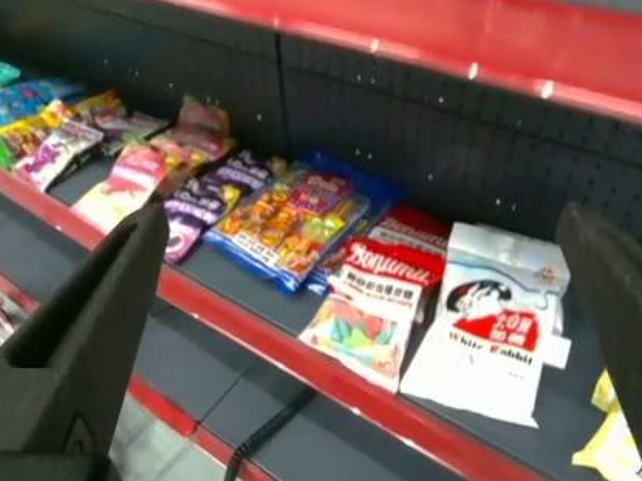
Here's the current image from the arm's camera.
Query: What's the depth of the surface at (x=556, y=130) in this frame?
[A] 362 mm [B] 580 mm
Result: B
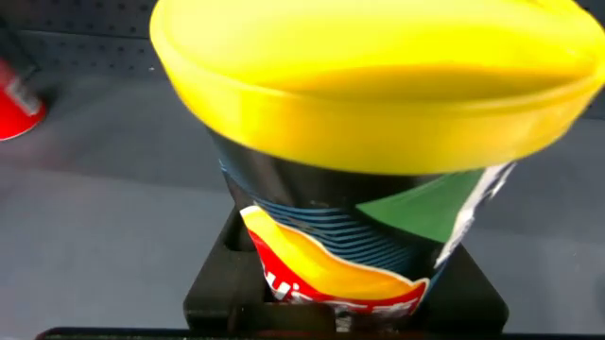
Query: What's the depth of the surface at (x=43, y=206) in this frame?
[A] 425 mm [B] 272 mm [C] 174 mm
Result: B
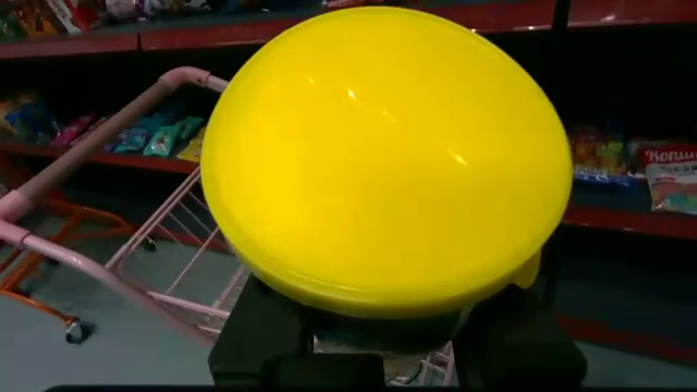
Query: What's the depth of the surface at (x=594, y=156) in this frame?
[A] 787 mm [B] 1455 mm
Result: A
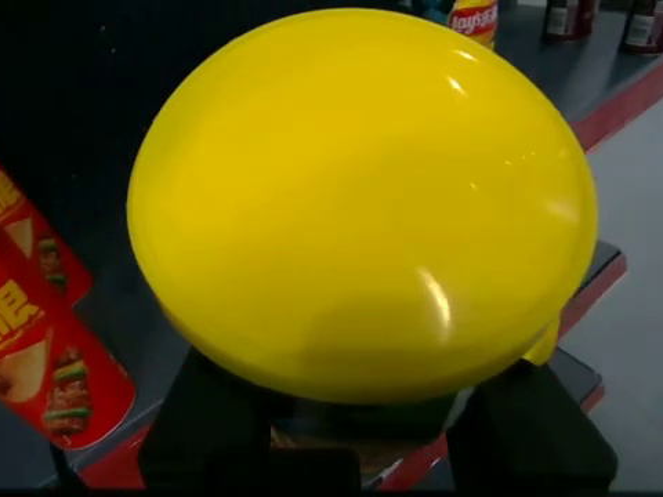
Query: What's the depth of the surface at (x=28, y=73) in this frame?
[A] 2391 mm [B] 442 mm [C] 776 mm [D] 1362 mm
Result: B
